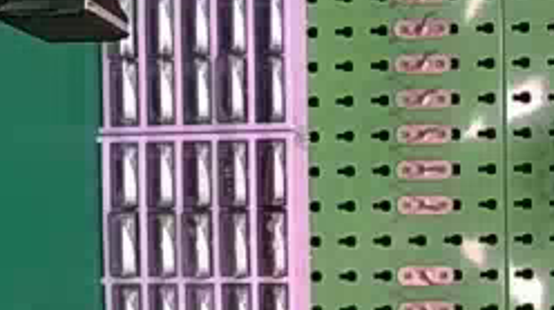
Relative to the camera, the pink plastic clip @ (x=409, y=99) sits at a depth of 68.0 cm.
